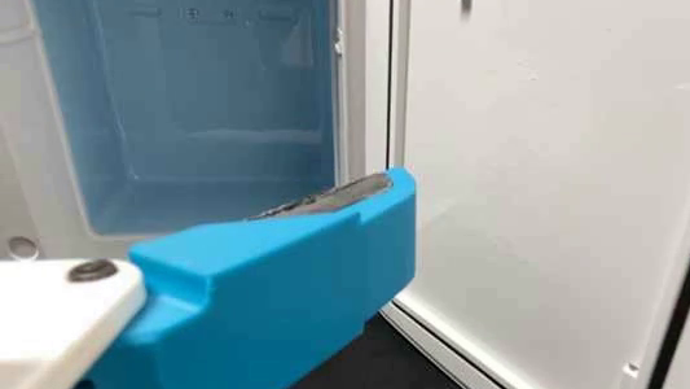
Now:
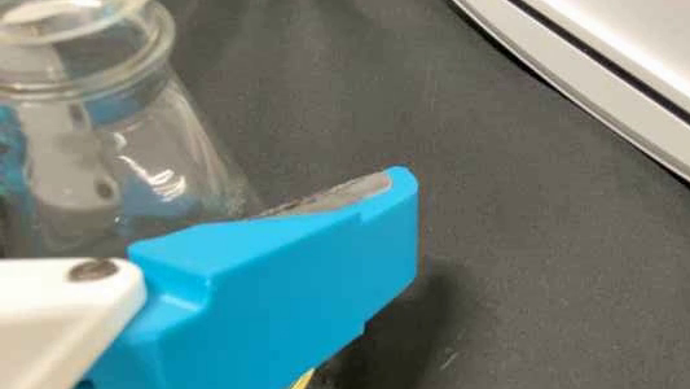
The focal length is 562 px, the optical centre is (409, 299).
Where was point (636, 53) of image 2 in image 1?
[515, 379]
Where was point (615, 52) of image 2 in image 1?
[501, 377]
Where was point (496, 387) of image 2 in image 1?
out of view
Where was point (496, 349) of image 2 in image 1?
out of view
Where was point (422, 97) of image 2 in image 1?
out of view
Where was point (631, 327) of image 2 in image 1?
out of view
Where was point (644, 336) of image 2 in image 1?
out of view
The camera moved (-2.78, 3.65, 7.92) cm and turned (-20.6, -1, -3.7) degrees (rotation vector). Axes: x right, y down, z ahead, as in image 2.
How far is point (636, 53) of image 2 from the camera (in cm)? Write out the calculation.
Same point in image 1: (515, 379)
Lens distortion: small
With the camera's turn undone = (515, 379) rotated by (20.6, 1, 3.7) degrees = (528, 182)
Parallax in y = 182 - 53 = 129 px
Pixels from centre = 182 - 299 = -117 px
Depth = (focal length * move down - pixels from centre * move ahead) / parallax = (562 * 3.65 - (-117) * 7.92) / 129 = (2051.3 - (-926.64)) / 129 = 2977.94 / 129 = 23.1 cm
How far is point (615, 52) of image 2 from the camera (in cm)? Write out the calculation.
Same point in image 1: (501, 377)
Lens distortion: small
With the camera's turn undone = (501, 377) rotated by (20.6, 1, 3.7) degrees = (514, 179)
Parallax in y = 179 - 52 = 127 px
Pixels from centre = 179 - 299 = -120 px
Depth = (focal length * move down - pixels from centre * move ahead) / parallax = (562 * 3.65 - (-120) * 7.92) / 127 = (2051.3 - (-950.4)) / 127 = 3001.7 / 127 = 23.6 cm
